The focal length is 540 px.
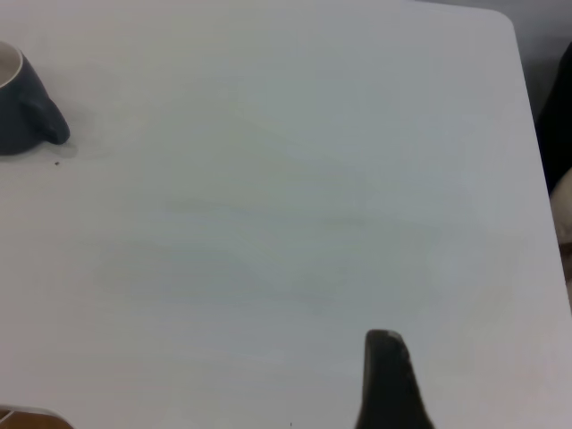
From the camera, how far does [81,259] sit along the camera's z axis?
0.51 m

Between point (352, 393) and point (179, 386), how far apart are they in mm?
144

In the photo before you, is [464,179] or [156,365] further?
[464,179]

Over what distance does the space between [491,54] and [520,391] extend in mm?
416

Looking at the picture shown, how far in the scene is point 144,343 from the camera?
18.47 inches

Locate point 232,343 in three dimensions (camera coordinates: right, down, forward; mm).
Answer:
(-42, 108, 473)

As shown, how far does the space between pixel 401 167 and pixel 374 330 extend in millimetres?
188

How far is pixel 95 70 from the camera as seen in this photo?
63.1 cm

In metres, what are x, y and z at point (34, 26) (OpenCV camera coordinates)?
(-0.298, -0.233, 0.662)

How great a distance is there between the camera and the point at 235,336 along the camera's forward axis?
0.48 metres

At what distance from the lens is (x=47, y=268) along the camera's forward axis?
1.642 ft

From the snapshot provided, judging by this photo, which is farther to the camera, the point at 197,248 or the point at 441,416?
the point at 197,248

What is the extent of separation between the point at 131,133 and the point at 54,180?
93 millimetres

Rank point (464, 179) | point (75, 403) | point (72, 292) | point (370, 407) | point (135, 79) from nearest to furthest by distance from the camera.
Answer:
1. point (370, 407)
2. point (75, 403)
3. point (72, 292)
4. point (464, 179)
5. point (135, 79)

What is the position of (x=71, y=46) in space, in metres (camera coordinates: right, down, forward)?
(-0.247, -0.205, 0.649)

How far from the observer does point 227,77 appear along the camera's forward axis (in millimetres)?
636

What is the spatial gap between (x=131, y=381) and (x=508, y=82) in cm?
53.5

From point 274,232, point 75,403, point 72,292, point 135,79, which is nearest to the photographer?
point 75,403

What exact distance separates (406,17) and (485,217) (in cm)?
30.5

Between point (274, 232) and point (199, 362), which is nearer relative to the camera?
point (199, 362)

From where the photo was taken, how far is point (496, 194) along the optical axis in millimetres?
571

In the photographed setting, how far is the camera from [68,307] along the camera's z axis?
48.2 centimetres

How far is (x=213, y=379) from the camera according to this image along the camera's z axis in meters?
0.46
